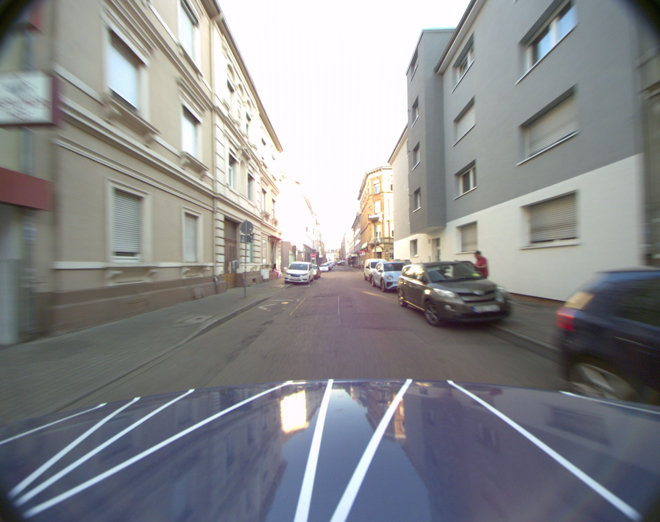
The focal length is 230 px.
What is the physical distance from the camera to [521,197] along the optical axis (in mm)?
7436

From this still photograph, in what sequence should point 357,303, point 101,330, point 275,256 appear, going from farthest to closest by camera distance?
point 275,256, point 357,303, point 101,330

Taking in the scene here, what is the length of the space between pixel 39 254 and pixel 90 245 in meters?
0.91

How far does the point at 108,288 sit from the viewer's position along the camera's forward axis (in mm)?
5898

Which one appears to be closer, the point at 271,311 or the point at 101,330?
the point at 101,330

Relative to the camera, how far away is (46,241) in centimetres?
470

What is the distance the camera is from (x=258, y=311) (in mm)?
8512

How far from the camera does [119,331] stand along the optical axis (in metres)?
5.46

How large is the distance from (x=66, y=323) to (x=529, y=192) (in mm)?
12373

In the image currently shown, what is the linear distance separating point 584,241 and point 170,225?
12062 mm

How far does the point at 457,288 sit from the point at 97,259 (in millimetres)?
8700

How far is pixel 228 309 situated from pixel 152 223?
362cm

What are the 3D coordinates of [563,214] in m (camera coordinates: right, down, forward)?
(6.40, -1.36, 6.40)

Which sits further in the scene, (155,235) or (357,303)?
(357,303)

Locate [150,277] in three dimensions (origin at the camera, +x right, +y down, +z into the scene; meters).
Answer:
(-5.54, 0.44, 7.11)

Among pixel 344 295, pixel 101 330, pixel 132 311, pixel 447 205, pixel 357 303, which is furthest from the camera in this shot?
pixel 447 205

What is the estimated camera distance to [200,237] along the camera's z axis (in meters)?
10.2

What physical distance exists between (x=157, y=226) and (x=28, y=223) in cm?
313

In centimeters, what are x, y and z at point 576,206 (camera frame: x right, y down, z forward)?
(639, -148, 605)

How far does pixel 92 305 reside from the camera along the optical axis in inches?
215

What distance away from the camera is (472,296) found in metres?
4.99

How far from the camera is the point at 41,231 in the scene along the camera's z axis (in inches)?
183

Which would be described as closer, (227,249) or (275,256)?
(227,249)
